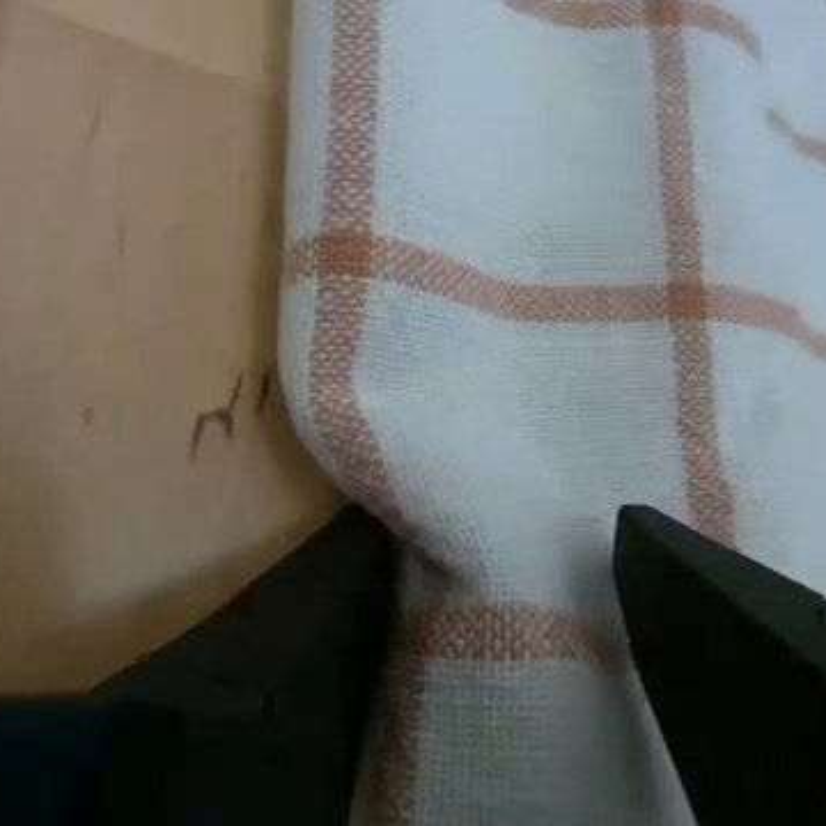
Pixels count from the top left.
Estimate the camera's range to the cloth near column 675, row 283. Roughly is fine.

12 centimetres

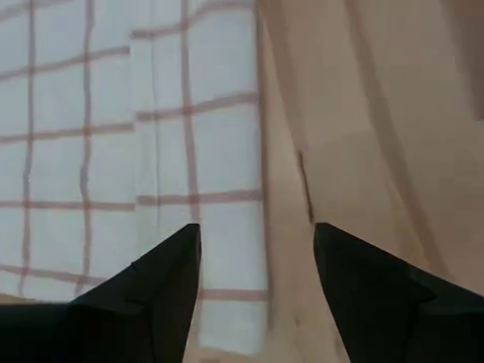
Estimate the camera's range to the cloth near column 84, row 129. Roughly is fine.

26 centimetres

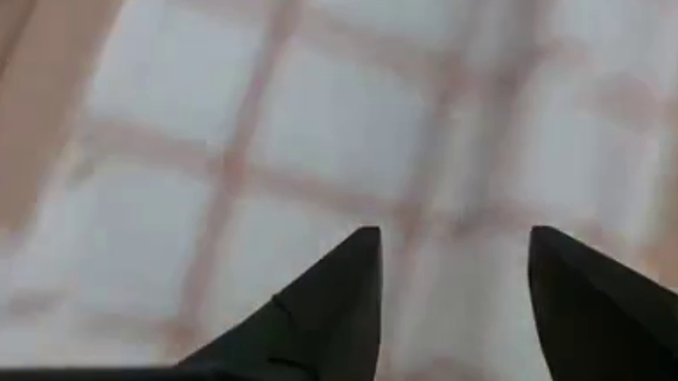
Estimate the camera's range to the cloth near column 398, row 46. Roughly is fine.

24 centimetres

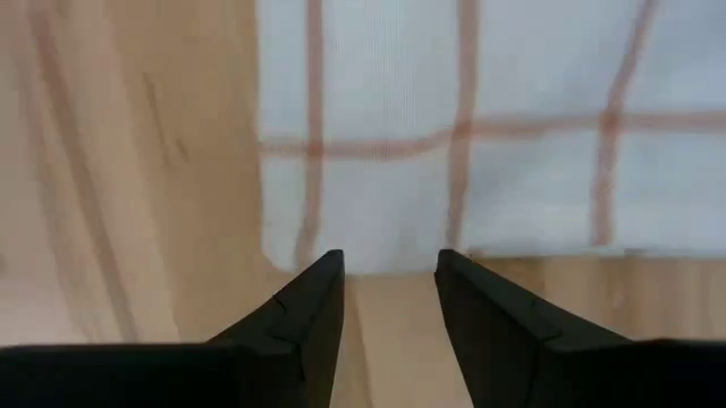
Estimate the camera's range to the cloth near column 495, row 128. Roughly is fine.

14 centimetres

